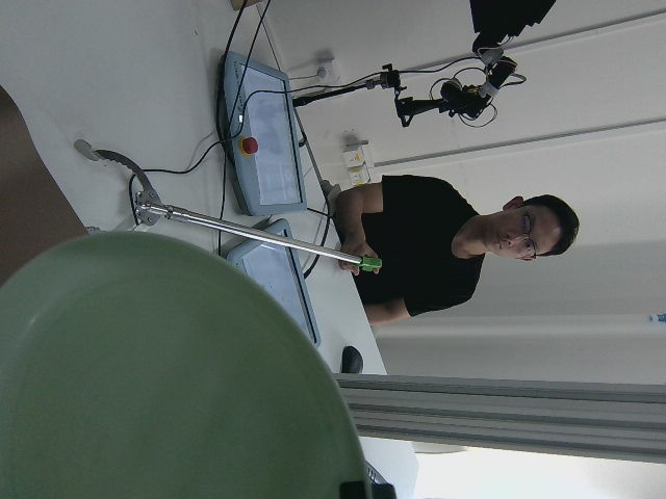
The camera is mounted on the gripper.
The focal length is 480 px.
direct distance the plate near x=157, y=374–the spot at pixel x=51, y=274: 6.4 centimeters
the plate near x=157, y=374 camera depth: 22.4 centimeters
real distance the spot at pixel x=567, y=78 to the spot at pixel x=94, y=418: 224.3 centimeters
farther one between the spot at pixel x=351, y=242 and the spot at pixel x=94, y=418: the spot at pixel x=351, y=242
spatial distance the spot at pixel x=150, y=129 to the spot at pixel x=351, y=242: 70.3 centimeters
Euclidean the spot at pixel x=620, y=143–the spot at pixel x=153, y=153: 207.4 centimeters
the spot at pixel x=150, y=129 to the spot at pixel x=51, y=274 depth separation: 50.7 centimeters
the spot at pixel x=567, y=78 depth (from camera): 201.1 centimeters
